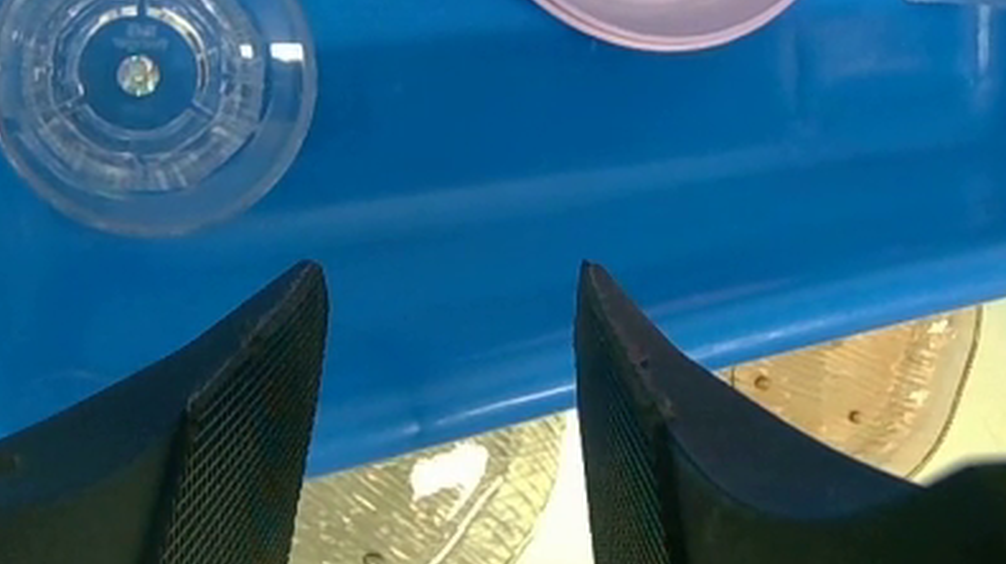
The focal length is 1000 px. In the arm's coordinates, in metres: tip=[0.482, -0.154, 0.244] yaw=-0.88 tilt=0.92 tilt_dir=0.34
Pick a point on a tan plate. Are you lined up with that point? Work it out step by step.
Tan plate: at (877, 392)
Where the gripper would land, going straight down: (263, 210)
Gap right in the picture ≈ 0.318 m
Gap up in the picture ≈ -0.105 m
Picture right, in the arm's axes = (cos(yaw), sin(yaw)) = (cos(-0.88), sin(-0.88)) = (0.637, -0.771)
Picture up, in the arm's axes = (-sin(yaw), cos(yaw)) = (0.771, 0.637)
Move = gap right · picture right + gap up · picture up = 0.318 · (0.637, -0.771) + (-0.105) · (0.771, 0.637) = (0.122, -0.312) m
Target = tip + move = (0.482, -0.154) + (0.122, -0.312) = (0.604, -0.466) m
Distance to move = √(0.122² + (-0.312)²) = 0.335 m
Lined up (within 0.02 m)? 0.335 ≥ 0.02, so no
